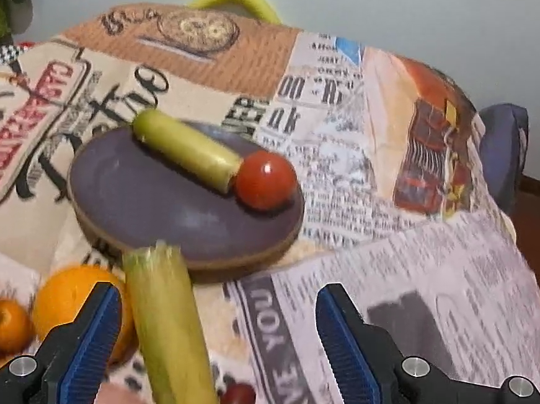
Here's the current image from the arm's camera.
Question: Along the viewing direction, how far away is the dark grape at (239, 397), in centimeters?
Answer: 19.8 centimeters.

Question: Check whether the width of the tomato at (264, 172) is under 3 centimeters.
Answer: No.

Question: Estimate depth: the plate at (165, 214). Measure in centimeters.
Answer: 29.8 centimeters.

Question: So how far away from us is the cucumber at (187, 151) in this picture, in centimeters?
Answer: 32.3 centimeters.

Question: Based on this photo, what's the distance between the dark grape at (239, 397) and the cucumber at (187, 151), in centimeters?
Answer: 20.1 centimeters.

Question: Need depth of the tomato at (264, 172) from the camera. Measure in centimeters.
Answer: 29.5 centimeters.

